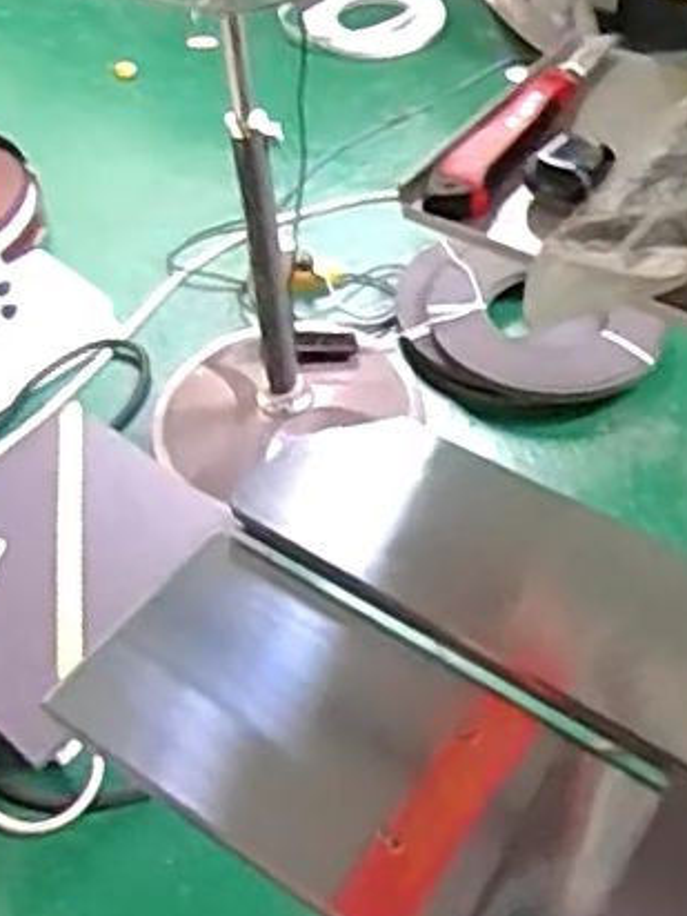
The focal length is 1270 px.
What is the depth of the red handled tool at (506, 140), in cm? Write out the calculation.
Edges: (595, 35), (439, 218)
Actual size across the view: about 14.7 cm
Apparent size = sqrt((595 - 439)^2 + (218 - 35)^2) = 240 px
Distance = focal length * actual size / apparent size = 1270 * 14.7 / 240 = 77.8 cm
